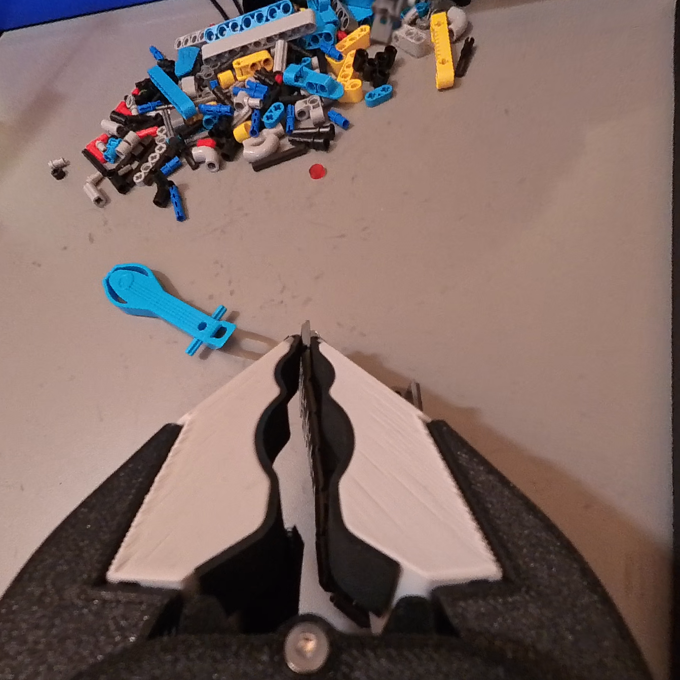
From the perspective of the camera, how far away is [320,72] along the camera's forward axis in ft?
0.824

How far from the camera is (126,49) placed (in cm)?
32.4

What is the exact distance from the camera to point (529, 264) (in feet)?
0.600

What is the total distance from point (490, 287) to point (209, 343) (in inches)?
4.82

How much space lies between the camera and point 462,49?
24.7 cm

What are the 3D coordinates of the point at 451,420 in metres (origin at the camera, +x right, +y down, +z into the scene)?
(0.042, 0.032, 0.157)

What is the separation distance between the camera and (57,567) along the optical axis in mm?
58

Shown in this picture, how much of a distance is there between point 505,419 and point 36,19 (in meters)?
0.490

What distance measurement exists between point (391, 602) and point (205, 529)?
35 millimetres

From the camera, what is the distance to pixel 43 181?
10.72 inches

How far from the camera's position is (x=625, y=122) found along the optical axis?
0.208 meters

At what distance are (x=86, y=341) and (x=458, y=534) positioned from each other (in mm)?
208

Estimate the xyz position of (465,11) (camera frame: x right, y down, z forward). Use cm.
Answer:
(7.1, -18.6, 26.5)

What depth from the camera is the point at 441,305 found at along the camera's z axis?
18.1 cm

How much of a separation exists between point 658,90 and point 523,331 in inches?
5.45

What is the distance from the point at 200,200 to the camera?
0.777ft

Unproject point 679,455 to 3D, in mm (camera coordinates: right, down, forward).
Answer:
(109, 39, 137)
